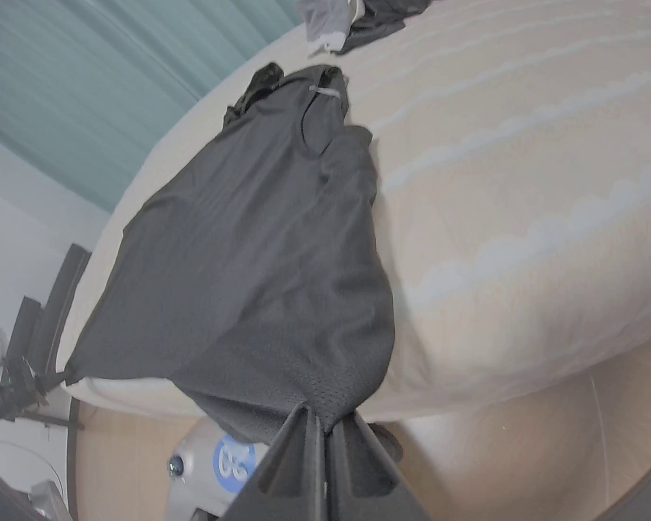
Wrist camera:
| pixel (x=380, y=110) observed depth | 20.9 centimeters. |
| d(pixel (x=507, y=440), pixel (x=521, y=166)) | 49.5 centimeters. |
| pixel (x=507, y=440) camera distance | 32.7 centimeters. |
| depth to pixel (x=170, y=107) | 141.3 centimeters. |
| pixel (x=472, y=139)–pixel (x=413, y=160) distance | 4.3 centimeters. |
